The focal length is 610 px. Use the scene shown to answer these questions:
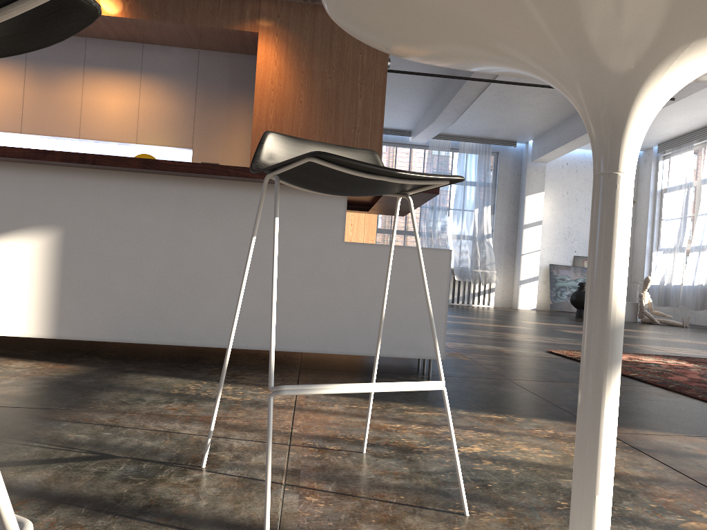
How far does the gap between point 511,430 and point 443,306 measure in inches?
40.6

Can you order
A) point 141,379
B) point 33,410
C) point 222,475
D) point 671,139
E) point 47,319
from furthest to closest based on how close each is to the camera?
point 671,139 → point 47,319 → point 141,379 → point 33,410 → point 222,475

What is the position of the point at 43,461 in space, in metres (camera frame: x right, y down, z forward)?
(-0.80, 0.44, 1.46)

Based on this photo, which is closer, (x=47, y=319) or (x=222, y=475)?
(x=222, y=475)

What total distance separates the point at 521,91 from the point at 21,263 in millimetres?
9569

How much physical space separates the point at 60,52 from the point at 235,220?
143 inches

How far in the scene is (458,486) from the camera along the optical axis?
148 centimetres

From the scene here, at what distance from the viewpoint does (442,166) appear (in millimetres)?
14437

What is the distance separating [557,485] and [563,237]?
555 inches

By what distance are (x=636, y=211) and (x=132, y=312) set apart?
14.1m

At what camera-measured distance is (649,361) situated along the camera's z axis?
14.6 feet

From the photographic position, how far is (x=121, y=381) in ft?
8.14

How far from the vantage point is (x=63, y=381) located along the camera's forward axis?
7.88 ft

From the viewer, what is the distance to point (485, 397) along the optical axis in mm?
2697

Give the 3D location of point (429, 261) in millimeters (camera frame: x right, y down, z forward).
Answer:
(246, -82, 3032)

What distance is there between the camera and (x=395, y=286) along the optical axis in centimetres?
301

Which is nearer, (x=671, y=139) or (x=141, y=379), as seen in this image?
(x=141, y=379)

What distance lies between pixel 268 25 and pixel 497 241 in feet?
34.6

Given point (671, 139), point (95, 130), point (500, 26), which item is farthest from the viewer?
point (671, 139)

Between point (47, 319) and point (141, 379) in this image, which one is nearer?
point (141, 379)

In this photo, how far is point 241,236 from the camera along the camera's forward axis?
9.62ft

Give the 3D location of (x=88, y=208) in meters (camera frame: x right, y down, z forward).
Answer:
(-1.36, -0.33, 2.85)

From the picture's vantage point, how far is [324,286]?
2.98 m
